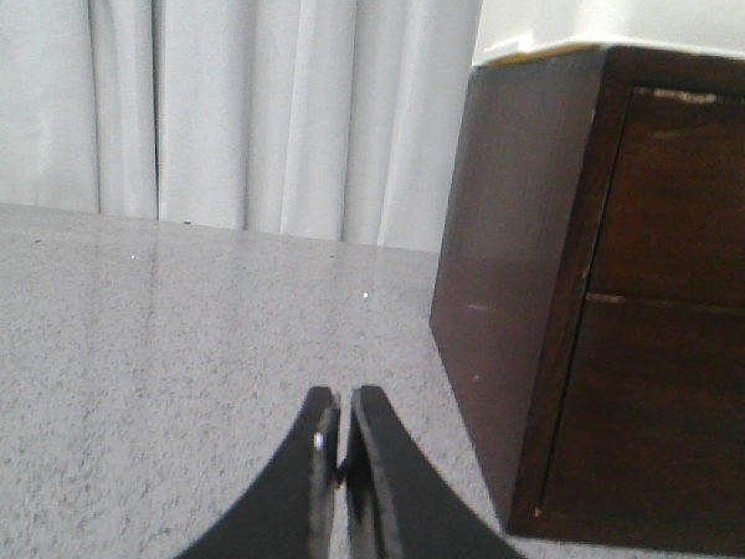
Query: How far does the arm still need to advance before the fingertips are even with the drawer seen at (672, 237)?
Result: 13.0 centimeters
Query: Left/right offset of the drawer seen at (672, 237) with respect to the end effector?
Result: 12.9 centimeters right
